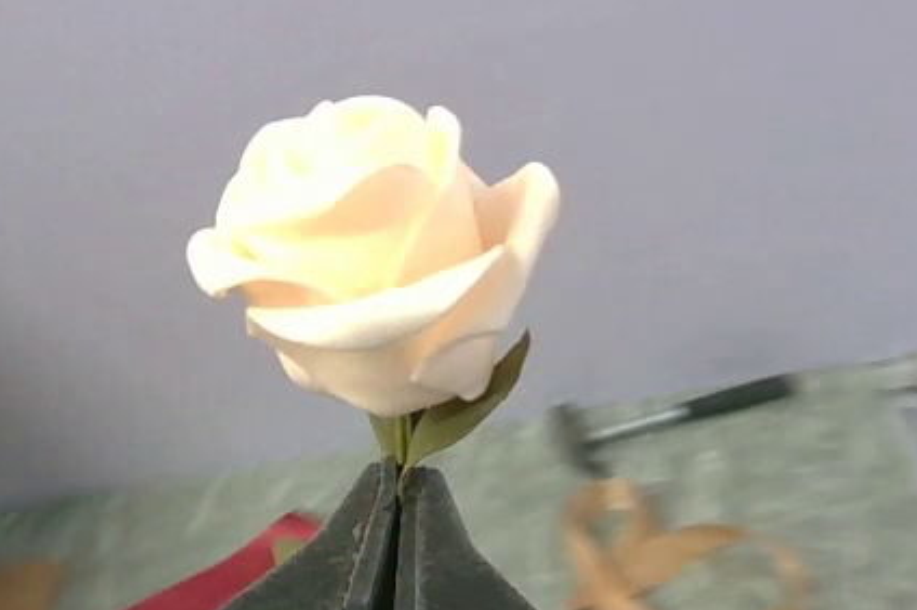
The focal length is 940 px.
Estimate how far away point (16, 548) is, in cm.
71.8
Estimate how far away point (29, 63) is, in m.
0.506
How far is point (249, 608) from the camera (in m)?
0.088
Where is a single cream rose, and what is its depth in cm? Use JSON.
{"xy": [370, 245], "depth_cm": 11.4}
